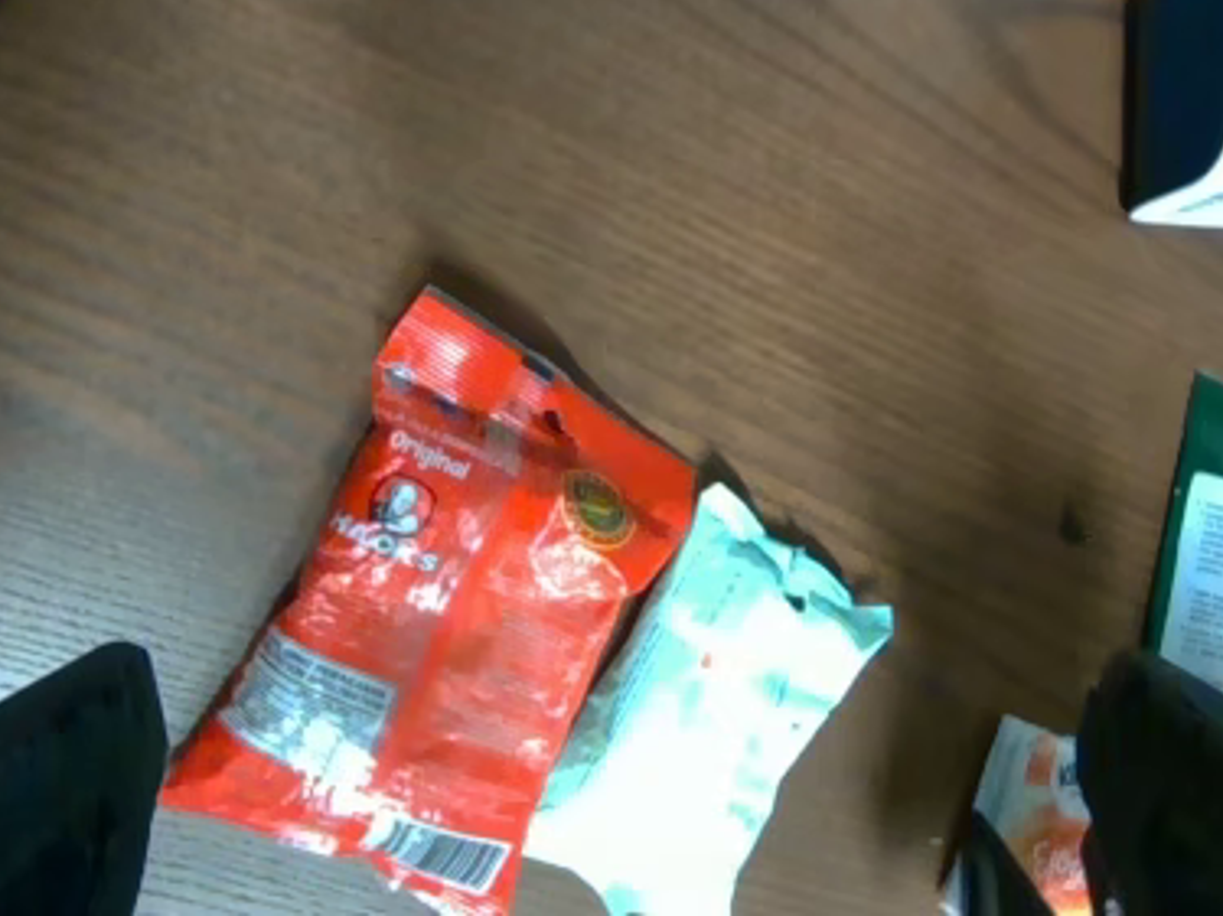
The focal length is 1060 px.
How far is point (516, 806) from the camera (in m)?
0.313
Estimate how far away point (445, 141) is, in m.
0.339
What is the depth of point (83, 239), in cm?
30.7
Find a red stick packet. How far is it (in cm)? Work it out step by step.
Pixel: (379, 741)
Opposite edges: (315, 555), (586, 690)
Span in pixels = √((586 − 315)² + (690 − 555)²) = 303 px
Real span ≈ 9.0 cm
Depth = focal length × real span / span in pixels = 1060 × 9.0 / 303 = 31.5 cm
